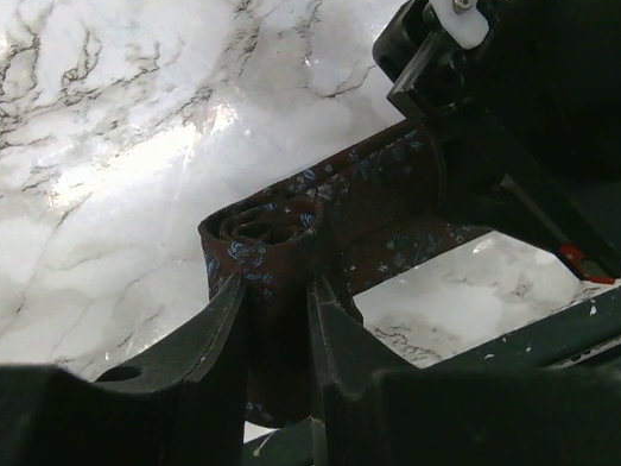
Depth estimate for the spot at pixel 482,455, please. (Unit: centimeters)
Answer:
about 3.0 centimeters
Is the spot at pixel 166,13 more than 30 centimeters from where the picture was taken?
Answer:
no
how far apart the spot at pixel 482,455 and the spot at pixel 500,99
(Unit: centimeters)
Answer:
about 9.8 centimeters
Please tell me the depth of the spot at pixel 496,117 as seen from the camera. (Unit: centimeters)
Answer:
about 10.9 centimeters
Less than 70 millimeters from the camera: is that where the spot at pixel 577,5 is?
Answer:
no
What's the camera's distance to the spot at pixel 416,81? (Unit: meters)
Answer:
about 0.106 meters
